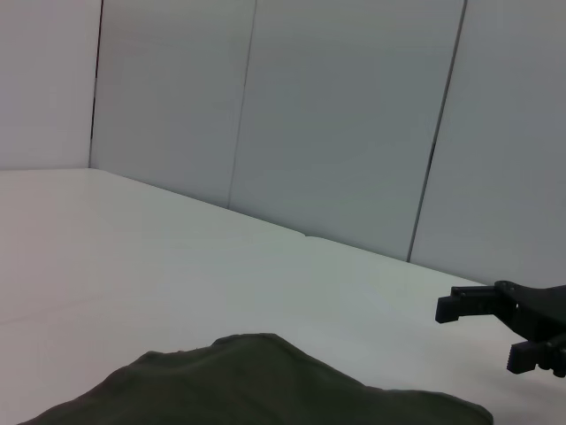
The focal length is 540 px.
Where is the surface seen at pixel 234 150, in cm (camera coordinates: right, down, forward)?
(-8.0, -12.5, 102.1)

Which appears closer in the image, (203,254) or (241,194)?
(203,254)

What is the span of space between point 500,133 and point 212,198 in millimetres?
536

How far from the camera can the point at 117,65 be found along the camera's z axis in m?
1.13

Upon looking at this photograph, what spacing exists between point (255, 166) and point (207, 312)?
1.593 ft

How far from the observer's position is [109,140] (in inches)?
46.19

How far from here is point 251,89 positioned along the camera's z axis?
0.98m

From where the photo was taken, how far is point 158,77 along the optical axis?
1.08 meters

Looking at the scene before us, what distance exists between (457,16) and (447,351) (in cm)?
49.9

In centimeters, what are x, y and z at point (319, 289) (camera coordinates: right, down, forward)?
(5.4, 9.4, 68.2)

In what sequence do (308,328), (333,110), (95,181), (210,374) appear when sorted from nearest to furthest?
1. (210,374)
2. (308,328)
3. (333,110)
4. (95,181)

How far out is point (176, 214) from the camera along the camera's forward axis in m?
0.95

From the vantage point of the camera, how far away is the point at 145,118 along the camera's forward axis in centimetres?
111.5

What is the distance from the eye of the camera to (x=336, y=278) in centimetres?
73.8

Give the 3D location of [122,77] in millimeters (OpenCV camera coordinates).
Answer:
(-321, -288, 1128)

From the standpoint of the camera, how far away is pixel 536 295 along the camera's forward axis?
0.45 meters

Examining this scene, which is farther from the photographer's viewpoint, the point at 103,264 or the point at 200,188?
the point at 200,188

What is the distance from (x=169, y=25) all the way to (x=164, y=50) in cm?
4.7

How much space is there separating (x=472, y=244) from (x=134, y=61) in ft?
2.44

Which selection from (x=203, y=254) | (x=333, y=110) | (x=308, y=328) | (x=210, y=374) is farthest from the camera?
(x=333, y=110)

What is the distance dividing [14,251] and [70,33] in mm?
599

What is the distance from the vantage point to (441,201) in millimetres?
845

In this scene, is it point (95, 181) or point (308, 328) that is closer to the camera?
point (308, 328)
